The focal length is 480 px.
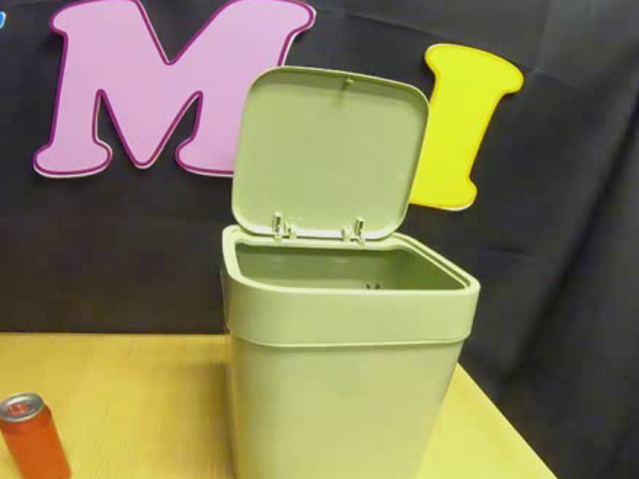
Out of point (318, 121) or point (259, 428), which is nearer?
point (259, 428)

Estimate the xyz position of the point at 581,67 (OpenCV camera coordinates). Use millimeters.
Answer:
(422, -367, 666)

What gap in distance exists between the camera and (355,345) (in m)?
0.351

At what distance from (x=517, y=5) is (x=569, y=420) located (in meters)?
0.895

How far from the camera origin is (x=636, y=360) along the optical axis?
689mm

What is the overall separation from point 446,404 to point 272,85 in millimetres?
571

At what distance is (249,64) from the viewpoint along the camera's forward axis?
0.598 meters

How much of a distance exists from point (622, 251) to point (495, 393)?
466mm

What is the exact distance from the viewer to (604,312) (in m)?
0.757

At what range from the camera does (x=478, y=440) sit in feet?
1.888

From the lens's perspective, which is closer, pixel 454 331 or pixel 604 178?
pixel 454 331

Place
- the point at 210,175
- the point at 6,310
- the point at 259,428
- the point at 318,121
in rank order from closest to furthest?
the point at 259,428 < the point at 318,121 < the point at 210,175 < the point at 6,310

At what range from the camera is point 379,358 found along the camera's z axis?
14.18 inches

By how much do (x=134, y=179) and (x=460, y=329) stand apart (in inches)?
19.94

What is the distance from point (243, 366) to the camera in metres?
0.348

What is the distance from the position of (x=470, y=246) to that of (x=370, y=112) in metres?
0.407

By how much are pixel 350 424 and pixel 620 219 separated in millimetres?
688

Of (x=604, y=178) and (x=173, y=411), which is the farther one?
(x=604, y=178)

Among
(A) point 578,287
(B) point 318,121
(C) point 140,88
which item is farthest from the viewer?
(A) point 578,287

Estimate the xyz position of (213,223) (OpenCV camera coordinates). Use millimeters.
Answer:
(-160, -32, 701)

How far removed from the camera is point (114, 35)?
53.5 cm

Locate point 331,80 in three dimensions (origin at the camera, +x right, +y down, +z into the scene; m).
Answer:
(0.007, -0.188, 0.460)

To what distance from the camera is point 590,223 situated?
794 mm
